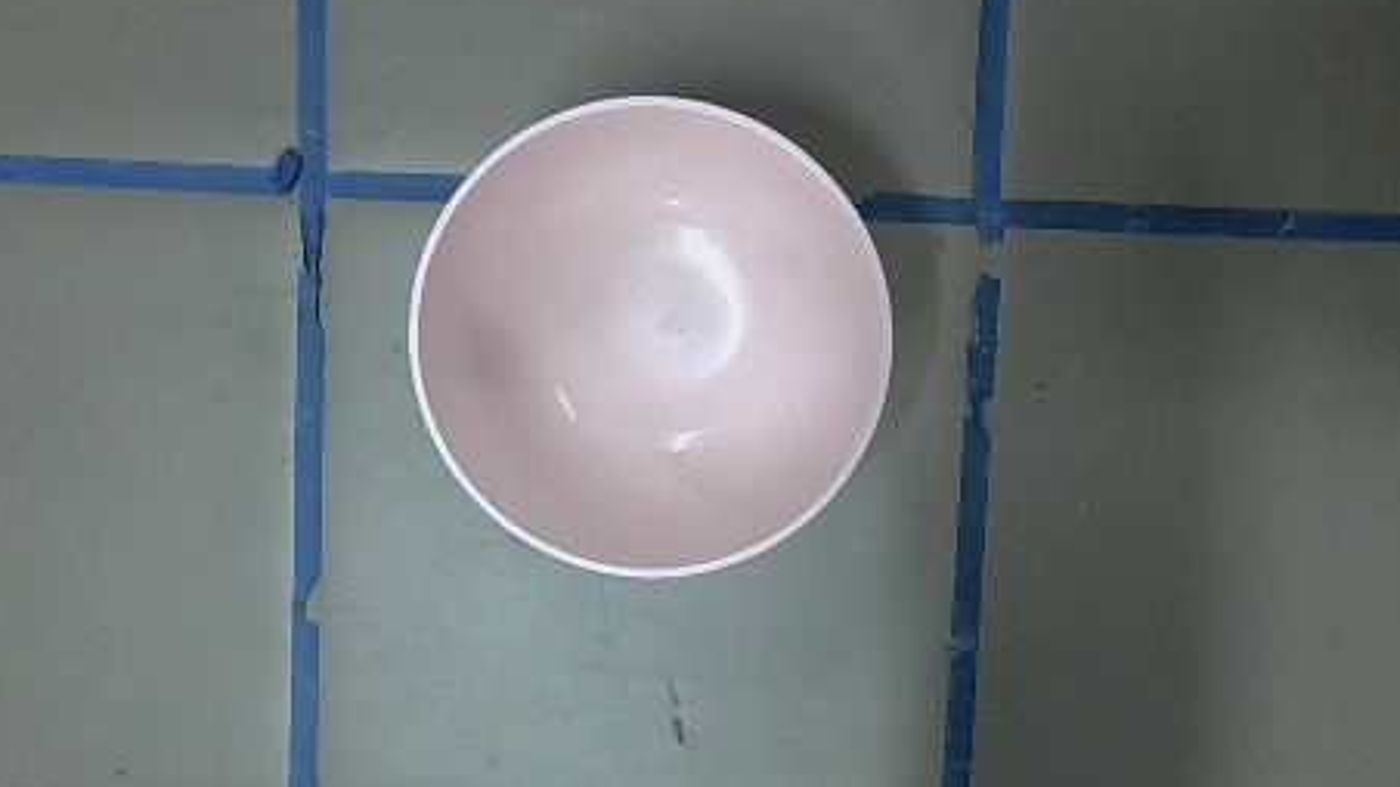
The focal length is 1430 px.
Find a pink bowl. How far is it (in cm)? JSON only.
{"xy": [648, 336], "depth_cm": 50.4}
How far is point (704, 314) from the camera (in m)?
0.503
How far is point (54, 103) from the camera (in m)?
0.508
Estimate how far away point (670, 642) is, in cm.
52.3
